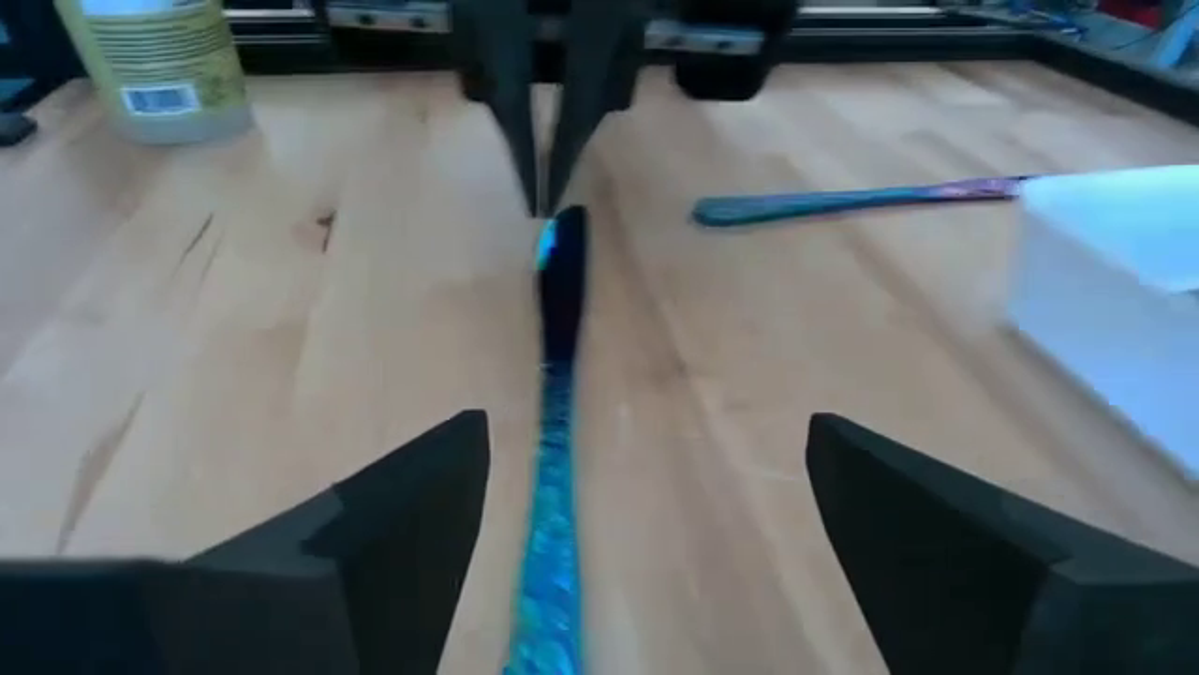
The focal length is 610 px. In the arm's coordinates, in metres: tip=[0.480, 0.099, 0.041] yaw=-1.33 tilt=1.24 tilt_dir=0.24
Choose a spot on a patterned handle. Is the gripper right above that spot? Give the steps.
Patterned handle: at (549, 544)
Spot straight below the gripper: (639, 596)
Offset right in the image ≈ -0.022 m
Offset up in the image ≈ 0.013 m
Image right, in the arm's axes = (cos(yaw), sin(yaw)) = (cos(-1.33), sin(-1.33)) = (0.238, -0.971)
Image up, in the arm's axes = (-sin(yaw), cos(yaw)) = (0.971, 0.238)
Move = offset right * image right + offset up * image up = -0.022 * (0.238, -0.971) + 0.013 * (0.971, 0.238) = (0.007, 0.024) m
Goal = tip + move = (0.480, 0.099) + (0.007, 0.024) = (0.487, 0.123) m
Distance to move = sqrt(0.007^2 + 0.024^2) = 0.025 m
Lined up (within 0.02 m)? 0.025 >= 0.02, so no
